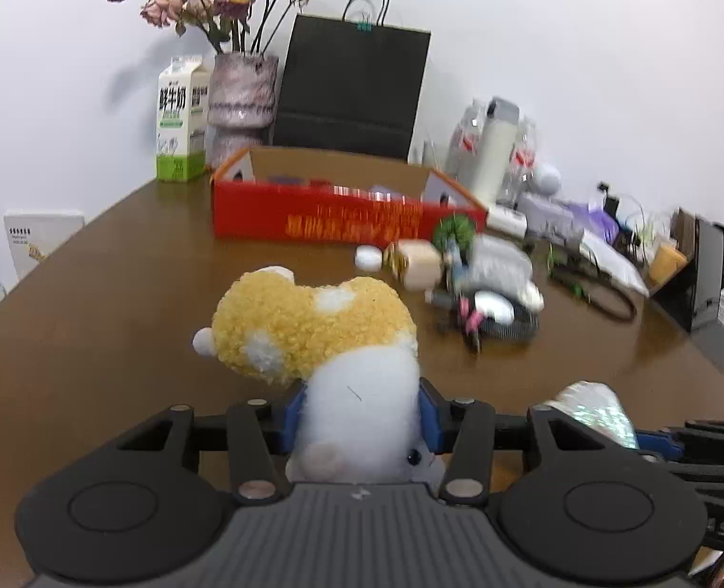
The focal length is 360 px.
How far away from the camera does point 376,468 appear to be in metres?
0.107

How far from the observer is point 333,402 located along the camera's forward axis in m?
0.118

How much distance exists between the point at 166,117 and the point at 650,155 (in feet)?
3.824

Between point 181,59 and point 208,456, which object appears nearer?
point 208,456

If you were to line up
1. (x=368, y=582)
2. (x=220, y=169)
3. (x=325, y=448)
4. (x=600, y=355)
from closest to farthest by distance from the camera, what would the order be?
(x=368, y=582) → (x=325, y=448) → (x=600, y=355) → (x=220, y=169)

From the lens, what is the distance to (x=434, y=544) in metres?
0.046

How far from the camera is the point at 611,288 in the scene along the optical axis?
0.470 m

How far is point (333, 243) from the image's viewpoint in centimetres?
40.4

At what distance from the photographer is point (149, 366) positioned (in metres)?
0.209

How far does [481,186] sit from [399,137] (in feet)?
0.585

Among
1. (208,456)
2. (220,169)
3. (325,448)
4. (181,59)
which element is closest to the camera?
(325,448)

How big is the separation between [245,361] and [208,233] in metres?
0.294

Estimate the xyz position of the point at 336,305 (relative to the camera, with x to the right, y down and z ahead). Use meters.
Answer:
(-0.011, 0.005, 0.149)

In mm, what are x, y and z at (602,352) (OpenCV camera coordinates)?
(258, 61, 314)

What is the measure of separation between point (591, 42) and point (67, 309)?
106.3 cm

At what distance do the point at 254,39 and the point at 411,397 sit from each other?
2.099ft

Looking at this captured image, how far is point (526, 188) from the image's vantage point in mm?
734

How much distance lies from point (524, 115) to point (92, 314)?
84.3cm

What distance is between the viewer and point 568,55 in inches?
22.69

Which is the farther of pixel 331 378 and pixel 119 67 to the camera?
pixel 119 67

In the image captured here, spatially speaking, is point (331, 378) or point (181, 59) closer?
point (331, 378)

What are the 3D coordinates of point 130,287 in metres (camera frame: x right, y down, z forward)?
(-0.214, -0.007, 0.278)

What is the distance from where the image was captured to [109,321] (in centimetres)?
23.6
